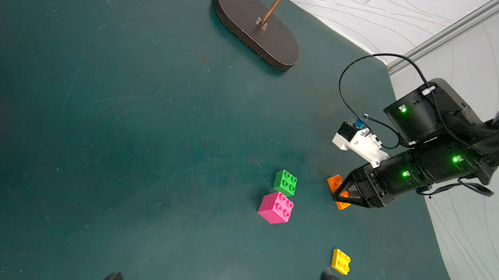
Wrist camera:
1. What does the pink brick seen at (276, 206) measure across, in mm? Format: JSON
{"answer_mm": 44}
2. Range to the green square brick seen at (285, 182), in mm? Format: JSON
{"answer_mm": 356}
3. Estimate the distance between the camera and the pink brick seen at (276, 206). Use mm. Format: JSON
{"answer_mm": 310}
